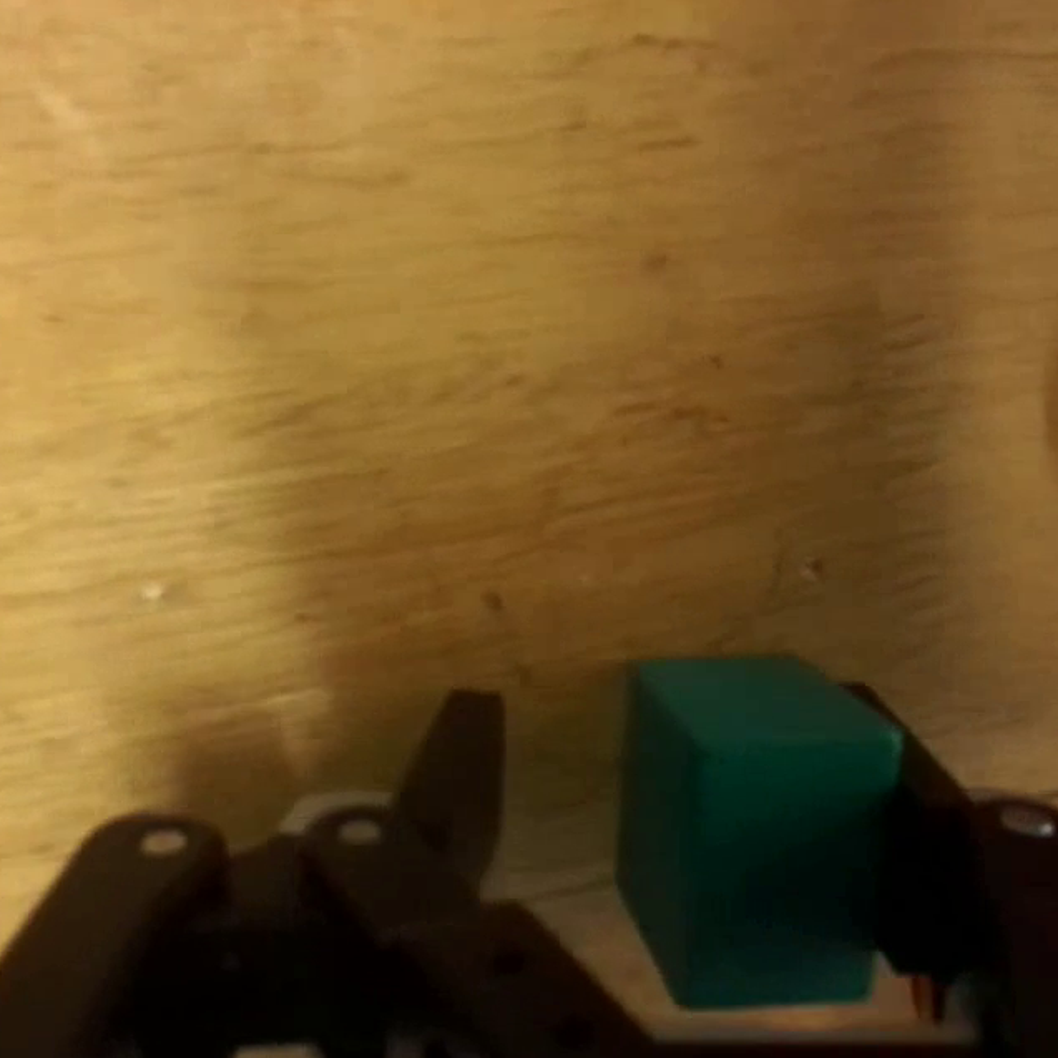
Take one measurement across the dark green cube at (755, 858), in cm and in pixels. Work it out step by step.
Actual size ≈ 4.4 cm
Endpoints: (744, 1008), (772, 658)
Apparent size = √((772 - 744)² + (1008 - 658)²) = 351 px
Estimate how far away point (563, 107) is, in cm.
14.6
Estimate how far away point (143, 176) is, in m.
0.144
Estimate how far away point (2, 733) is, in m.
0.159
